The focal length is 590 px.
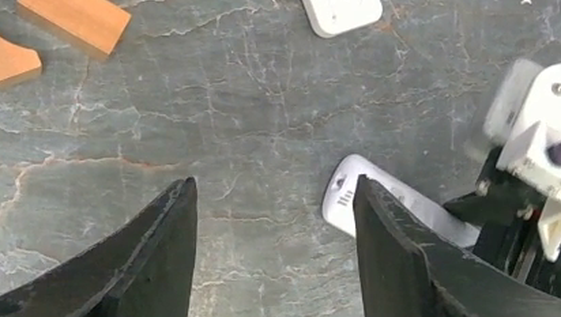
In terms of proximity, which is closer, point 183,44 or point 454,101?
point 183,44

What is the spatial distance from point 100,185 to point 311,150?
12.6cm

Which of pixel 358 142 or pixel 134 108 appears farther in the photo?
pixel 358 142

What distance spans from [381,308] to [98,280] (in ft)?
0.170

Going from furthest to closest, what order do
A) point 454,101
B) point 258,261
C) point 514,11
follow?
point 514,11, point 454,101, point 258,261

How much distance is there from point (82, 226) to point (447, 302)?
0.858 ft

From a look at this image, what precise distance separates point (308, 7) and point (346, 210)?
4.93 inches

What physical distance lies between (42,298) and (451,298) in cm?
5.4

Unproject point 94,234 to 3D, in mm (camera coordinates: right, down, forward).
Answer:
(-97, 39, 309)

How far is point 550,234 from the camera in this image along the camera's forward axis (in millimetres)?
243

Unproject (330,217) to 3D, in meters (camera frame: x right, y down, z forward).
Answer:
(0.030, 0.034, 0.354)

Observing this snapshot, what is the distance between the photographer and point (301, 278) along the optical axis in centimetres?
35.4

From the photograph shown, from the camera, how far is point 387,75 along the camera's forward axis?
0.386m

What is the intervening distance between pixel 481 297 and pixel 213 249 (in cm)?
26.4

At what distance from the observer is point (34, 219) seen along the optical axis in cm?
29.8

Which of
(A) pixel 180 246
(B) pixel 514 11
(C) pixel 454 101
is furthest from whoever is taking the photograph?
(B) pixel 514 11

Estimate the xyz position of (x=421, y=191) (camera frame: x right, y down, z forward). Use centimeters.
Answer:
(9.3, 2.1, 39.1)

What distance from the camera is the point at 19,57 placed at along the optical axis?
0.275 meters

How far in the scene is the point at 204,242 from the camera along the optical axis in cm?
33.2

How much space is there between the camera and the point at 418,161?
392mm

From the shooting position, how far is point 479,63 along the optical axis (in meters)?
0.418

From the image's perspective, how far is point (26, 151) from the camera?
0.975ft
